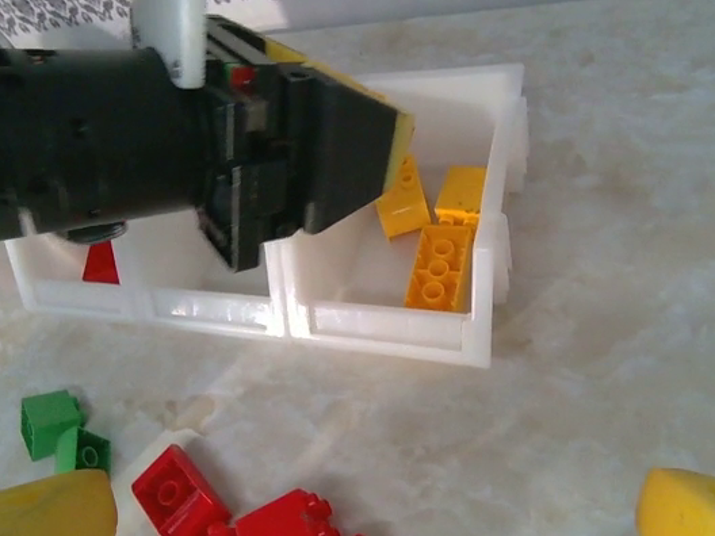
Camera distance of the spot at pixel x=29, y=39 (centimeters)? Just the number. 76.2
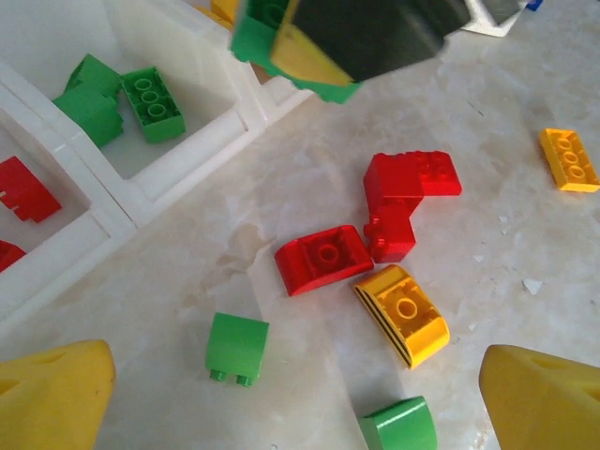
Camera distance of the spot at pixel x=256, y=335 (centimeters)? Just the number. 20.7
